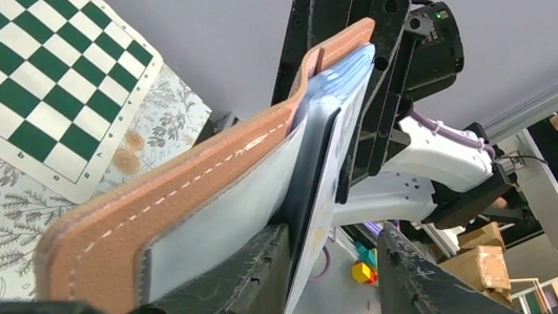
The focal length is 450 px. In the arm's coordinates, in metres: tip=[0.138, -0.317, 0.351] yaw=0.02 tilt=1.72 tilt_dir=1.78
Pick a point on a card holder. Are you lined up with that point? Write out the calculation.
Card holder: at (95, 242)
Where the gripper would land if lowered straight down: (316, 238)
Offset right in the picture ≈ -0.062 m
Offset up in the picture ≈ -0.054 m
Picture right, in the arm's axes = (cos(yaw), sin(yaw)) = (cos(0.02), sin(0.02)) = (1.000, 0.020)
Picture up, in the arm's axes = (-sin(yaw), cos(yaw)) = (-0.020, 1.000)
Move = offset right × picture right + offset up × picture up = -0.062 × (1.000, 0.020) + (-0.054) × (-0.020, 1.000) = (-0.061, -0.055) m
New position = tip + move = (0.138, -0.317) + (-0.061, -0.055) = (0.077, -0.372) m
Distance to move = √((-0.061)² + (-0.055)²) = 0.082 m
Lined up (within 0.02 m)? 0.082 ≥ 0.02, so no
